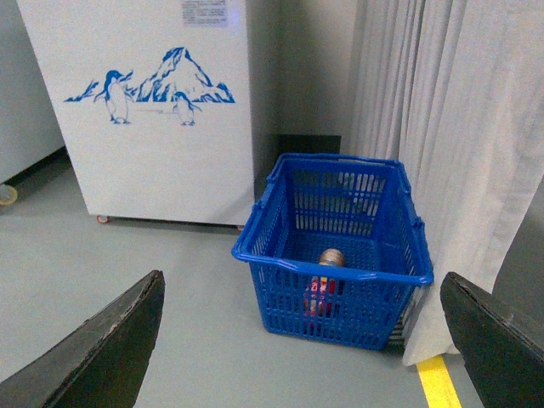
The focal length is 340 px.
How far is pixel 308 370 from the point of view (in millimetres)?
651

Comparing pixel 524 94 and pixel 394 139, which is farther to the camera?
pixel 394 139

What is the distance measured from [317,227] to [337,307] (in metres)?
0.34

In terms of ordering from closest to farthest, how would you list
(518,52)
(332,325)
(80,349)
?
(80,349) → (518,52) → (332,325)

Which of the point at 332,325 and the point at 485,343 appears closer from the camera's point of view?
the point at 485,343

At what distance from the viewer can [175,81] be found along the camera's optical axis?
741mm

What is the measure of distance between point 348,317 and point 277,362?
16.9cm

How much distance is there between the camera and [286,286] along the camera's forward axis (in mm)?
621

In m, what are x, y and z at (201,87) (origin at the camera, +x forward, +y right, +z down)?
(0.745, -0.156, -0.265)

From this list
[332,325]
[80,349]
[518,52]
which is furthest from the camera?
[332,325]

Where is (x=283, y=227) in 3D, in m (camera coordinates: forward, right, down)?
(0.868, 0.028, 0.050)

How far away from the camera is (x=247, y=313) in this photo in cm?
75.6

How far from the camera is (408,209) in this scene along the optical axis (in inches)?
26.05

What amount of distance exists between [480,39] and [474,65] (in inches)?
1.17

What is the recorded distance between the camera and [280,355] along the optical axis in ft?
2.22

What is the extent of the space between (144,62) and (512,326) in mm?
804

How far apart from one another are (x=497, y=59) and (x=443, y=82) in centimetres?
15.9

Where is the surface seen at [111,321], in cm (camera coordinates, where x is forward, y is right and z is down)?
(7.6, -3.6, 2.6)

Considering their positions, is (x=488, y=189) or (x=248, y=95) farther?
(x=248, y=95)

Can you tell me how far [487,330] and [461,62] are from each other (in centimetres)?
49.4

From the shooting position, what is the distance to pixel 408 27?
2.241ft

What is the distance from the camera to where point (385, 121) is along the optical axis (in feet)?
2.90

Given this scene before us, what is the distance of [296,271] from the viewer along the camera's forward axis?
0.56m
